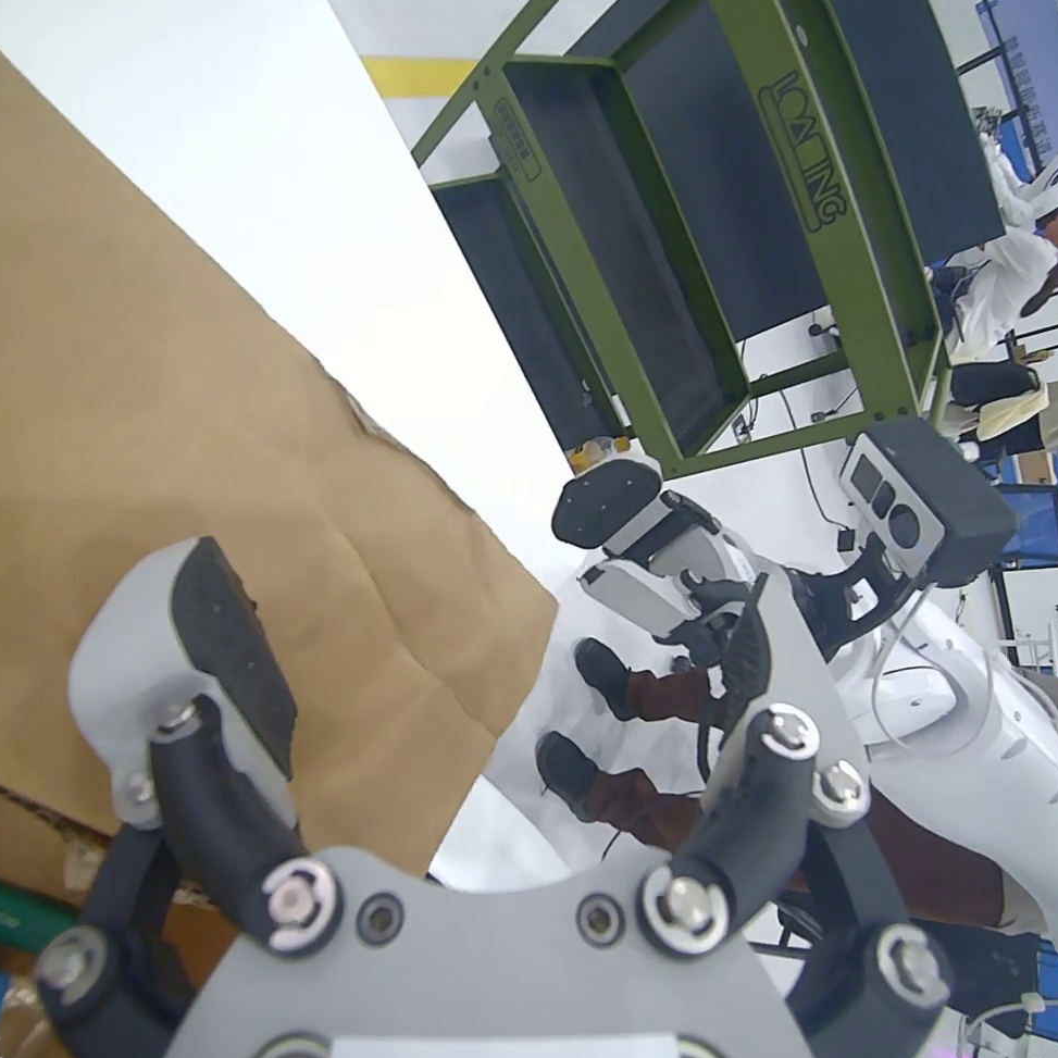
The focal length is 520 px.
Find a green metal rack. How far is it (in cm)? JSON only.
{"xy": [779, 23], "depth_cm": 48.9}
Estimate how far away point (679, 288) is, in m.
1.004
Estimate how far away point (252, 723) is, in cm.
8.7
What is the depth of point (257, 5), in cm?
31.1
